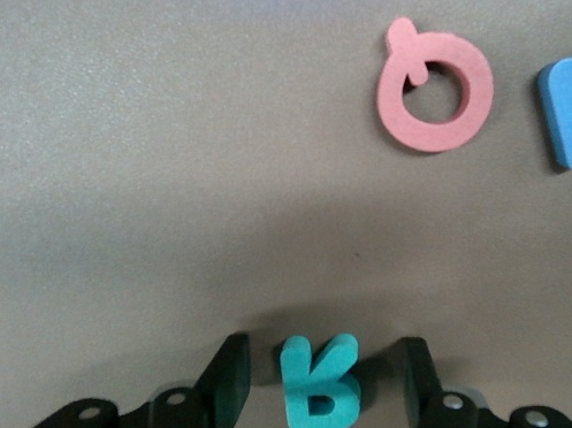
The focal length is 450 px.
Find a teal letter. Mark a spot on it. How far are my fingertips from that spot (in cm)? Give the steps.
Where the fingertips would meet: pixel (325, 372), depth ≈ 16.4 cm
Teal letter: pixel (320, 383), depth ≈ 14.4 cm
Forward = object depth - fingertip depth = 14.4 - 16.4 = -2.0 cm
Right of the fingertips ≈ 0.0 cm
Down from the fingertips ≈ -0.4 cm
Straight-line distance = sqrt(forward^2 + right^2 + down^2) = sqrt((-2.0)^2 + 0.0^2 + (-0.4)^2) = 2.0 cm
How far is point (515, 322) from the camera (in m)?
0.15
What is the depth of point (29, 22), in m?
0.13
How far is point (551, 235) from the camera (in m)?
0.14
